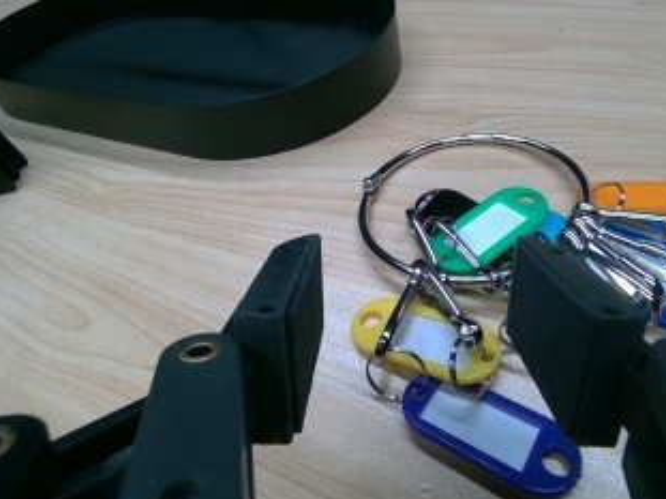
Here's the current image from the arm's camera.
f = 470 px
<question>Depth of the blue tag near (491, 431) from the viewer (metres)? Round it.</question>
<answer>0.12 m.</answer>
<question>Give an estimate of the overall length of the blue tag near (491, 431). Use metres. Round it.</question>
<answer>0.05 m.</answer>
